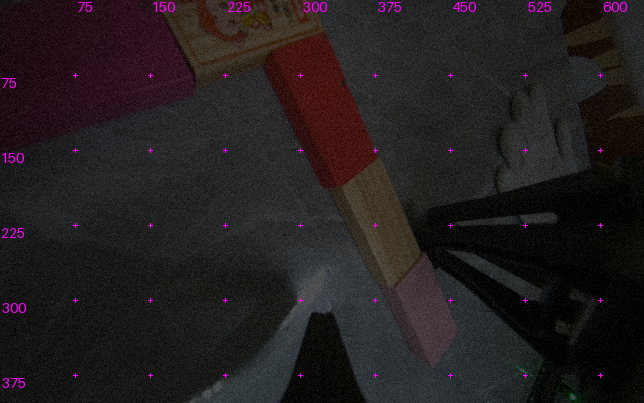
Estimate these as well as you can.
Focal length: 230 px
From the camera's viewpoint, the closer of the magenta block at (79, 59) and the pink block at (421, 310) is the magenta block.
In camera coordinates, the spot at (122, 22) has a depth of 0.07 m.
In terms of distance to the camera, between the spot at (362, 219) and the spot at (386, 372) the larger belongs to the spot at (386, 372).
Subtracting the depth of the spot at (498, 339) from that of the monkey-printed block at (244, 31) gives -0.11 m.
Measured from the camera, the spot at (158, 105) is 0.09 m away.
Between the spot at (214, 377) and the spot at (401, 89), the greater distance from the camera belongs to the spot at (401, 89).
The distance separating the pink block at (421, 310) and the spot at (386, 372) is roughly 0.04 m.
